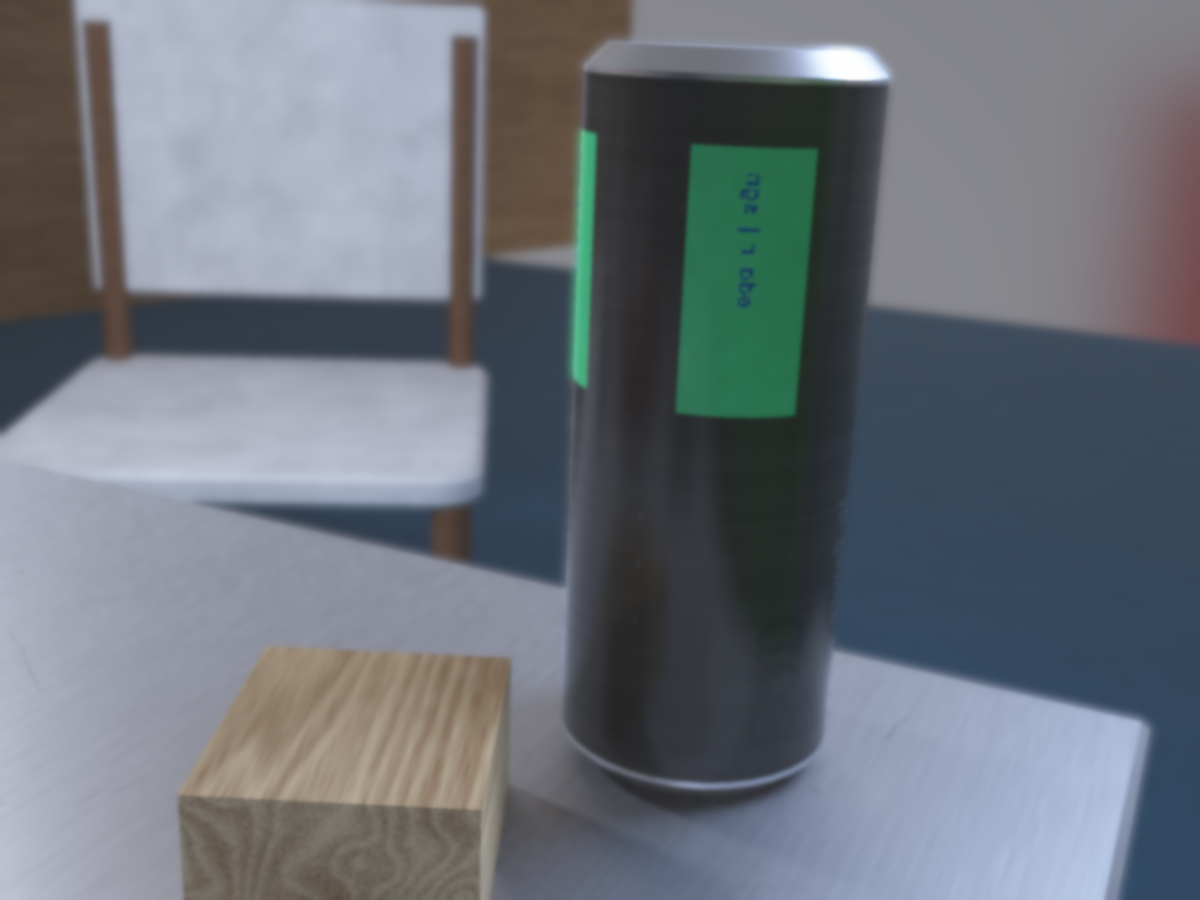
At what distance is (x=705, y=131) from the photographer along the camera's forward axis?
8.45 inches

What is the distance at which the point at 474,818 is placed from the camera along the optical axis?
20.0cm

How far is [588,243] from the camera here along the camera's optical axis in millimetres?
235

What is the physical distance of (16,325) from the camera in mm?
3676

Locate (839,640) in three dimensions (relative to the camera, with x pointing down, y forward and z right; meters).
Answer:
(0.276, 1.969, 0.347)

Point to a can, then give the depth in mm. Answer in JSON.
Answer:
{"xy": [714, 402], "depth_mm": 227}

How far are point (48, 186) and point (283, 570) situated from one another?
374.3 cm

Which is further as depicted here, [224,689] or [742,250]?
[224,689]

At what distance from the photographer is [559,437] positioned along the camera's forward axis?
2882 millimetres

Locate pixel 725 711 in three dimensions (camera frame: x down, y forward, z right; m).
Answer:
(0.047, 0.244, 0.023)

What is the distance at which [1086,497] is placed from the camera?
8.659 feet

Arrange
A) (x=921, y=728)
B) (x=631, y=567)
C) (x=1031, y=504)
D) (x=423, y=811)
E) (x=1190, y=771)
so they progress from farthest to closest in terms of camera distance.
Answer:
(x=1031, y=504) > (x=1190, y=771) > (x=921, y=728) > (x=631, y=567) > (x=423, y=811)

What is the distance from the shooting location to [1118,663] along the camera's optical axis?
1933 mm

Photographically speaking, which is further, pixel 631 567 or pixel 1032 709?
pixel 1032 709

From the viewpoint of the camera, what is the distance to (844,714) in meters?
0.287

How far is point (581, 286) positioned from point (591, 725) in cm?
8.2

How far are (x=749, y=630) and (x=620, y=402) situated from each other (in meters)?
0.047

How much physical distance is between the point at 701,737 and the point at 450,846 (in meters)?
0.060
